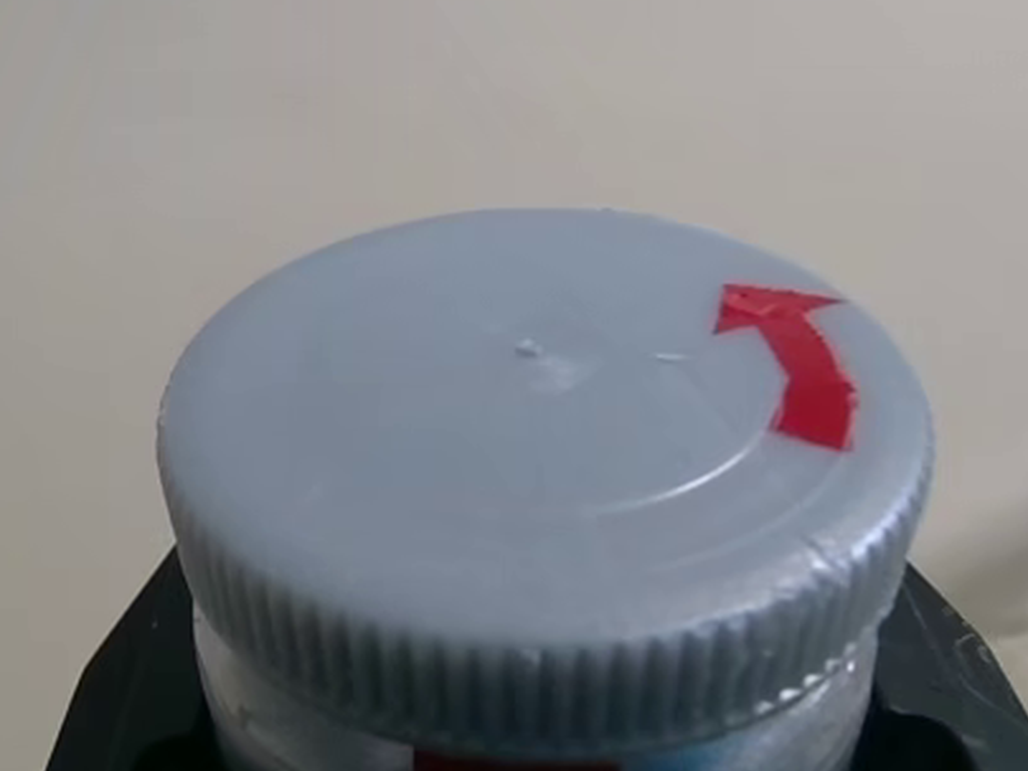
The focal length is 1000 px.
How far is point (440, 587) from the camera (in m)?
0.061
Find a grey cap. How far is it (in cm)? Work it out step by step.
Pixel: (531, 483)
Endpoints: (163, 485), (925, 485)
Apparent size = 925 - 163 = 762 px
Physical size: about 5.2 cm
Depth = focal length * physical size / apparent size = 1000 * 5.2 / 762 = 6.8 cm
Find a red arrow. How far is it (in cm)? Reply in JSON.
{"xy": [821, 396], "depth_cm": 7.2}
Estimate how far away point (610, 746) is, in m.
0.062
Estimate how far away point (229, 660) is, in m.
0.074
